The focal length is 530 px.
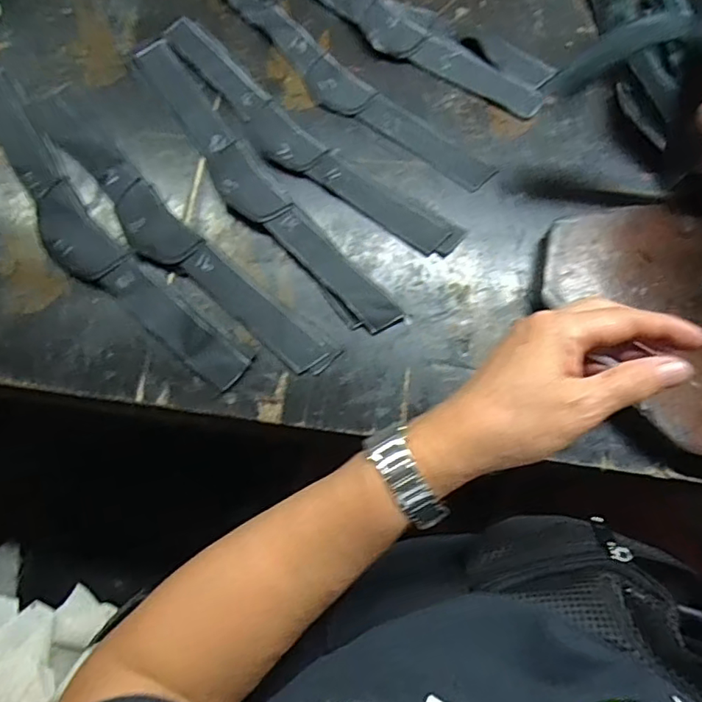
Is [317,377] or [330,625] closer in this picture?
[330,625]

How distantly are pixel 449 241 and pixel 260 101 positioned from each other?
0.186 meters

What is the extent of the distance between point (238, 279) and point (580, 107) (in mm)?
300

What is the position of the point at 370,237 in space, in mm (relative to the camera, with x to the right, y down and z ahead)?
(14, -84, 393)

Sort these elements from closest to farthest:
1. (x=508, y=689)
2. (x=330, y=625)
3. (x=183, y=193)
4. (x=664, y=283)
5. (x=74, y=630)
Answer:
1. (x=508, y=689)
2. (x=330, y=625)
3. (x=664, y=283)
4. (x=183, y=193)
5. (x=74, y=630)

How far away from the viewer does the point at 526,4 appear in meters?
0.447

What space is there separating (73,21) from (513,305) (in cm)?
42.6

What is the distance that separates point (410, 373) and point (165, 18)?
356mm

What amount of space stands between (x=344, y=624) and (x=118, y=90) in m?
0.425

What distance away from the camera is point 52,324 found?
372 mm

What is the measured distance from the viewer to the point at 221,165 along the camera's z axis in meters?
0.396

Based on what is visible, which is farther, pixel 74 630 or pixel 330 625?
pixel 74 630

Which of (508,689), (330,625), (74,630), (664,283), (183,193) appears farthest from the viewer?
(74,630)

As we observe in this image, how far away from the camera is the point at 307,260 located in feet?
1.241

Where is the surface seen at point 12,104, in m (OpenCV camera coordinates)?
(-0.263, -0.192, 0.413)

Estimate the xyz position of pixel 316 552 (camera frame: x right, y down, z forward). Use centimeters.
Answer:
(-1.8, 10.2, 26.8)

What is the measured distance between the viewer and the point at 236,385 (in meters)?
0.364

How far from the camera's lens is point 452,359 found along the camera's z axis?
1.210 feet

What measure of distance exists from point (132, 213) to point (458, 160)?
0.248 metres

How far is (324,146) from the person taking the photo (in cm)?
40.3

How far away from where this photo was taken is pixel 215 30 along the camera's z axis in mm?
433

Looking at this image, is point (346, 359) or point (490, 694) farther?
point (346, 359)

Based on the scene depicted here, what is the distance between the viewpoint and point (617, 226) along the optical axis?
373 millimetres
